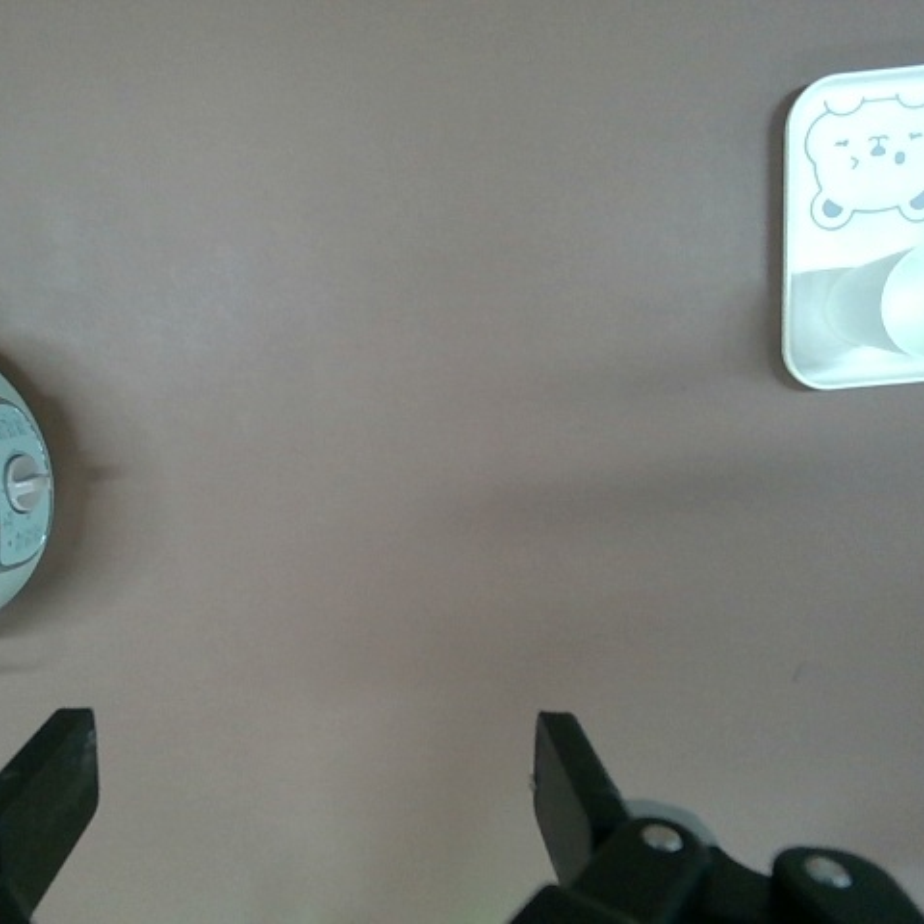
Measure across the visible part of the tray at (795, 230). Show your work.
Real size ≈ 22.4 cm
Edges: (875, 70), (875, 385)
Size in pixels = 385 - 70 = 315 px
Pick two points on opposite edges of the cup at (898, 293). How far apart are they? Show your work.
Real size ≈ 6.5 cm
Edges: (898, 255), (898, 353)
Size in pixels = 353 - 255 = 98 px
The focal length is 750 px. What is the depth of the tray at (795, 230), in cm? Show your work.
Depth = focal length * real size / size in pixels = 750 * 22.4 / 315 = 53.3 cm
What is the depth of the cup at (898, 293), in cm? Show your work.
Depth = focal length * real size / size in pixels = 750 * 6.5 / 98 = 49.7 cm
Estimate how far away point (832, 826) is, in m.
0.63
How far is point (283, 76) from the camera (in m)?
0.55
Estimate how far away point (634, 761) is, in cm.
62.8
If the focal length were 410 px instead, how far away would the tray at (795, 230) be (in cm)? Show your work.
Depth = focal length * real size / size in pixels = 410 * 22.4 / 315 = 29.2 cm
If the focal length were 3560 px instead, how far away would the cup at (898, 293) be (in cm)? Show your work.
Depth = focal length * real size / size in pixels = 3560 * 6.5 / 98 = 236.1 cm
